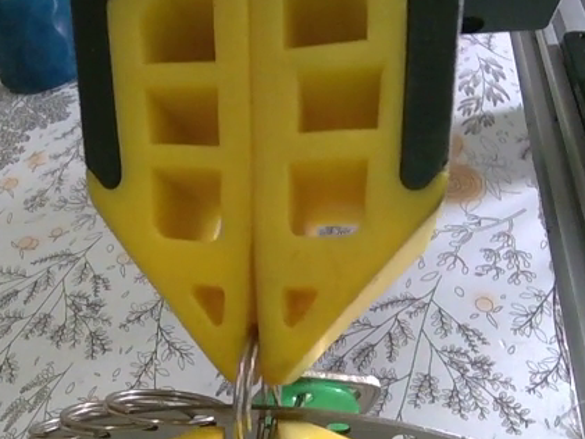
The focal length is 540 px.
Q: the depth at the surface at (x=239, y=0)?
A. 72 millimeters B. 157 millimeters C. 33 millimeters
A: A
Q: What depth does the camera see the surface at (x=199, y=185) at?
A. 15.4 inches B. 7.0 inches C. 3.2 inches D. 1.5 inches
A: C
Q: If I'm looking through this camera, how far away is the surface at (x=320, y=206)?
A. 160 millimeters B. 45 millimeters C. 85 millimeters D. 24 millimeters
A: C
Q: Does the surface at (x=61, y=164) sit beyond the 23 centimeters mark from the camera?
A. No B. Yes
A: B
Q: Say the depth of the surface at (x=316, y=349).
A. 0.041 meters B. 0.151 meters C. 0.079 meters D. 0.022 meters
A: C
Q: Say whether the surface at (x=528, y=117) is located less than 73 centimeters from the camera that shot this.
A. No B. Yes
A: B
